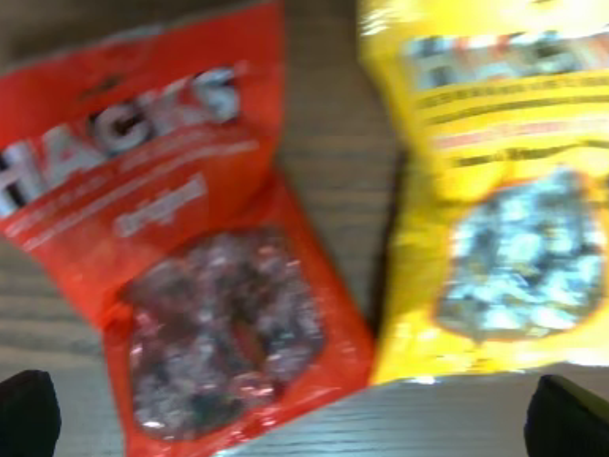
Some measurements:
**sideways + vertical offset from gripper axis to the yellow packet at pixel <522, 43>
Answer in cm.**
right: 8.0, then up: 4.9

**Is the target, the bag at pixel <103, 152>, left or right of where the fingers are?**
left

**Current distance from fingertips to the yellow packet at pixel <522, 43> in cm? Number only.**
14.5

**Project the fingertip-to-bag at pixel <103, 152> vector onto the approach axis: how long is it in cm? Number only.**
8.1

